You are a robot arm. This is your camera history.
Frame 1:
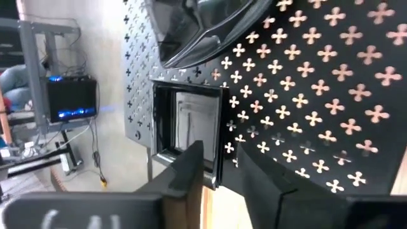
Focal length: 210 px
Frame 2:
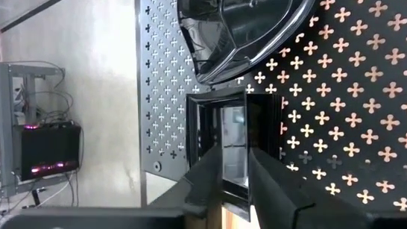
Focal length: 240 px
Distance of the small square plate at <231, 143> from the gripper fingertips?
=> 4.2 cm
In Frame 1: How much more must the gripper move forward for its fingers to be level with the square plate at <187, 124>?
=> 5.2 cm
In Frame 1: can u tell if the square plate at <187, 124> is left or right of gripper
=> left
